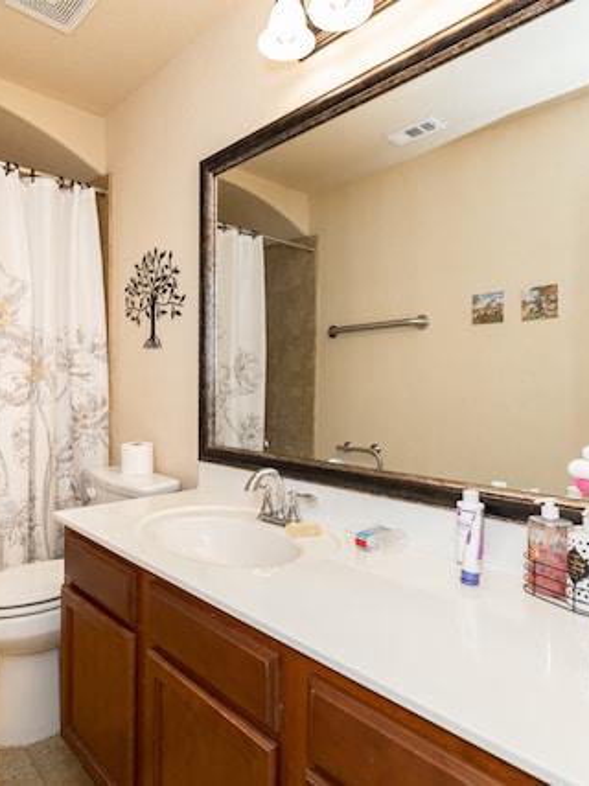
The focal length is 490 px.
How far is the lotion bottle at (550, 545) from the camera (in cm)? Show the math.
Opposite edges: (549, 498), (546, 601)
Physical size: about 18.6 cm
Size in the image = sqrt((549 - 546)^2 + (601 - 498)^2) = 103 px
Depth = focal length * physical size / size in the image = 490 * 18.6 / 103 = 88.5 cm
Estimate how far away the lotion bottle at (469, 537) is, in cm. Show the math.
Opposite edges: (471, 488), (471, 586)
Physical size: about 19.3 cm
Size in the image = 586 - 488 = 98 px
Depth = focal length * physical size / size in the image = 490 * 19.3 / 98 = 96.5 cm
